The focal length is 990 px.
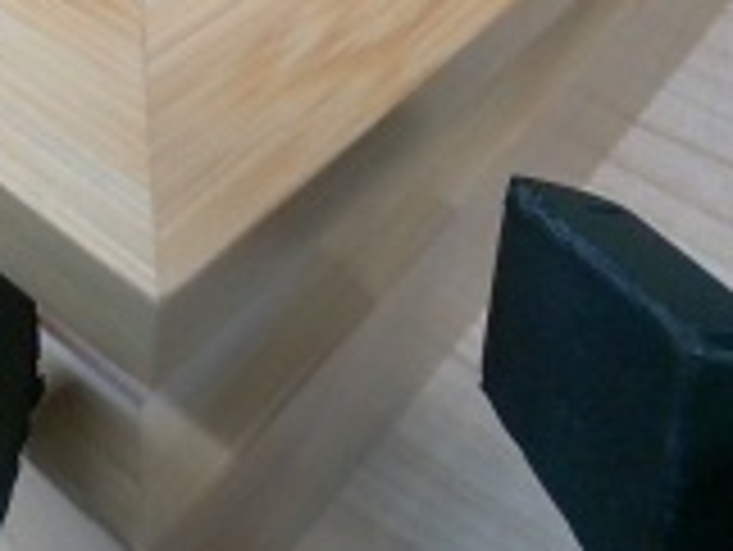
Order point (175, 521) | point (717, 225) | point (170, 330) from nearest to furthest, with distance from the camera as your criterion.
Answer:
point (170, 330)
point (175, 521)
point (717, 225)

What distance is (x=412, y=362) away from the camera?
0.173m

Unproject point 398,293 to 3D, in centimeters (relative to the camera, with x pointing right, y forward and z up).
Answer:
(0.3, 12.3, -0.2)

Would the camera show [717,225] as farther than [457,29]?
Yes

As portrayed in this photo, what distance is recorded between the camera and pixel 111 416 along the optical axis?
0.086 m

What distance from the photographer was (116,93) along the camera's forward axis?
2.94 inches

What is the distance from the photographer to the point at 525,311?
0.099m

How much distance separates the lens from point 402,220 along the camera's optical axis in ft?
0.328

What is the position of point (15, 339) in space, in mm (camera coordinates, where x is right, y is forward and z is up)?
(-30, 82, -6)

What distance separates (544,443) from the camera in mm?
97

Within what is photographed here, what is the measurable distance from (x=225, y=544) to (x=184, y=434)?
0.102 feet

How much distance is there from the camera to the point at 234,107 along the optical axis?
76 millimetres

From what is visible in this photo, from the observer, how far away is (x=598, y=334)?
8.8 cm

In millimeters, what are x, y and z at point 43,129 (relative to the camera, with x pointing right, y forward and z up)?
(-24, 71, 11)

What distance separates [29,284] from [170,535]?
0.028 meters

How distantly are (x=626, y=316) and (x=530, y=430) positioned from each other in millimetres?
20

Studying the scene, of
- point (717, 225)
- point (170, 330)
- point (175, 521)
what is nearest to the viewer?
point (170, 330)

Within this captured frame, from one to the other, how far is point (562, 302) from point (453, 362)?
0.108 m

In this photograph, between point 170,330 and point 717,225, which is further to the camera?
point 717,225

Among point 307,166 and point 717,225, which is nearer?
point 307,166

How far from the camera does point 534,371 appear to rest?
0.098 metres

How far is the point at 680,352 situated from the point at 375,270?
0.035 metres
